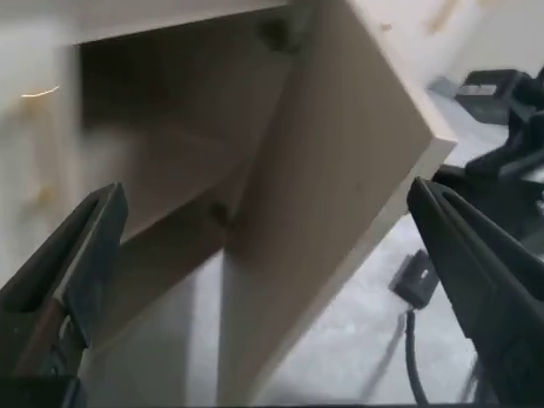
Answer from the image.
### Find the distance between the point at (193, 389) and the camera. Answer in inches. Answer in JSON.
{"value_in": 31.4}

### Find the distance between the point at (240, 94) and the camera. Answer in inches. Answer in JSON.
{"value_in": 23.0}

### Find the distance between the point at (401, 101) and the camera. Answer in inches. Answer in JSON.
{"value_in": 9.8}

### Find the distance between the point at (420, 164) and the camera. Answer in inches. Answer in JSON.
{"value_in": 8.9}

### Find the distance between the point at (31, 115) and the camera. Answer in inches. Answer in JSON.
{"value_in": 8.3}

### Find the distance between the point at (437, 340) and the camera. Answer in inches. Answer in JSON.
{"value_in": 44.9}

